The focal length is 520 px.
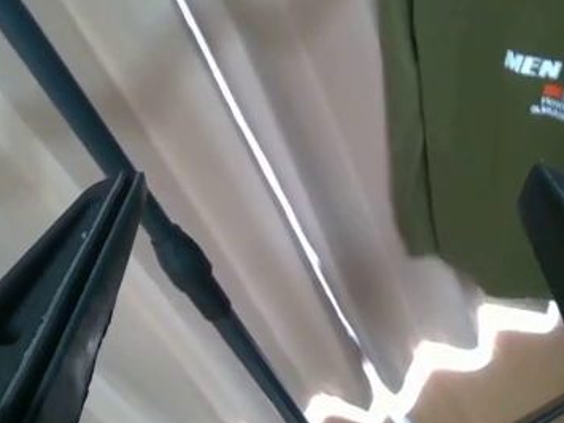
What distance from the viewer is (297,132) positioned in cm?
62.1

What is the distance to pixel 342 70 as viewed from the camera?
591 millimetres

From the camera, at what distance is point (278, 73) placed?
22.52 inches

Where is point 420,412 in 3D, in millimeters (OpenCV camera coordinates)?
(287, 416, 1065)

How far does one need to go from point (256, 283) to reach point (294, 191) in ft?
0.525

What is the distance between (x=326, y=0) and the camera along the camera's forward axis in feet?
1.776

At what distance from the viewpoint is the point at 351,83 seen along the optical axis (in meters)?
0.604

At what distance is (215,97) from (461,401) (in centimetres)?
82.8

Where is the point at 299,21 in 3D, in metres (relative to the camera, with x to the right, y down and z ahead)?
(0.019, -0.202, 0.546)

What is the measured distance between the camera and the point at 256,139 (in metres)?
0.612

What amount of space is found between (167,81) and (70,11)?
110 millimetres

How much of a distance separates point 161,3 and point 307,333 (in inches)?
21.45

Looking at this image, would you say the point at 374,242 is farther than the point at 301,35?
Yes

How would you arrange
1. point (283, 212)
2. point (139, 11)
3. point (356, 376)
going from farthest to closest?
1. point (356, 376)
2. point (283, 212)
3. point (139, 11)

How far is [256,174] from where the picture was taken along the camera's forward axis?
63.9cm

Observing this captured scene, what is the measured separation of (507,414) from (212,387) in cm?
58.4

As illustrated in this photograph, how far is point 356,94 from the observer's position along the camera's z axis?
614 millimetres

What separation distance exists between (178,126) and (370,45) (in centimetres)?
23.5

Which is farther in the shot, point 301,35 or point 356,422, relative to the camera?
point 356,422

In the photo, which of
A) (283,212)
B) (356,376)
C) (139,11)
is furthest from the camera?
(356,376)

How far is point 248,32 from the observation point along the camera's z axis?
538 millimetres

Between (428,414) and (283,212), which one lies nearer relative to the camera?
(283,212)

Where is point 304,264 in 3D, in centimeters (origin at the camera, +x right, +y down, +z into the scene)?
(3.3, 7.6, 74.8)
